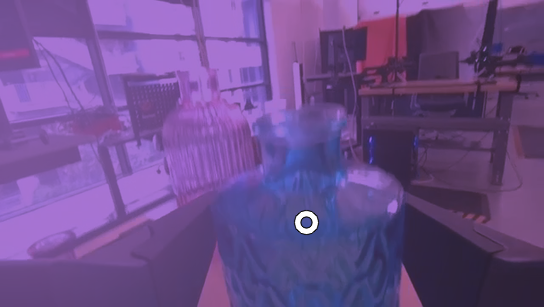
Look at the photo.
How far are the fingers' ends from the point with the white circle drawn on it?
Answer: 0.040 m
